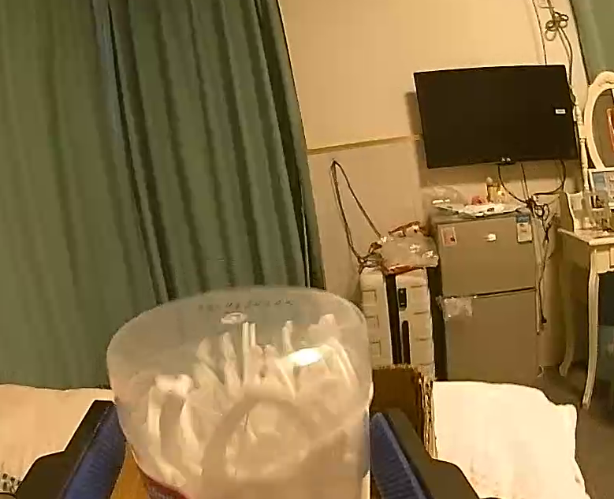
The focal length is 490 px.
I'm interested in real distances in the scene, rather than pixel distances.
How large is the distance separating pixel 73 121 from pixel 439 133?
1.617 metres

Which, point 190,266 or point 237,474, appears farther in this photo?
point 190,266

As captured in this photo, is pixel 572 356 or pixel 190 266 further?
pixel 190 266

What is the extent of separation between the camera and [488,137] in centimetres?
198.4

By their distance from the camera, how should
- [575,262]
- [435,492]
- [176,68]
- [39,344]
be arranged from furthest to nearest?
[176,68], [575,262], [39,344], [435,492]

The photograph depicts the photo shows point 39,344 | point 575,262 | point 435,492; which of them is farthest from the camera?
point 575,262

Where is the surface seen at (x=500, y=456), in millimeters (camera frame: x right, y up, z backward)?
(222, -224, -479)

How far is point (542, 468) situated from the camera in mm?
444

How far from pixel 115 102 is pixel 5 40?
792 mm

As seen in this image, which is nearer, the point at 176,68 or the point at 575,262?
the point at 575,262

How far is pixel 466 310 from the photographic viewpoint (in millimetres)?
1794

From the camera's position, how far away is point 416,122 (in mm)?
2090

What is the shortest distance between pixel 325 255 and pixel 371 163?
47.8 cm

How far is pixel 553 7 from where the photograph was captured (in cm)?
188.1

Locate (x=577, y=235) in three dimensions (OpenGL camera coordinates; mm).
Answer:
(1094, 74, -1745)

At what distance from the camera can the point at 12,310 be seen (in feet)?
4.690

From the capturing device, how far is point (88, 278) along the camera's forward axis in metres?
1.957

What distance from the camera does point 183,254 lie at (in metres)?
2.430

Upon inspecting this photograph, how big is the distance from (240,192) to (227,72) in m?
0.603

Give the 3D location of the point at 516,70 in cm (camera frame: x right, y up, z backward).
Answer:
(93.9, 79.3, -190.9)

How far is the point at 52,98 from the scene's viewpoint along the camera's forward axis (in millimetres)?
1808

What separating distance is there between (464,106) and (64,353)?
1949 millimetres

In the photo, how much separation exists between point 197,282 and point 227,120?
0.835 m
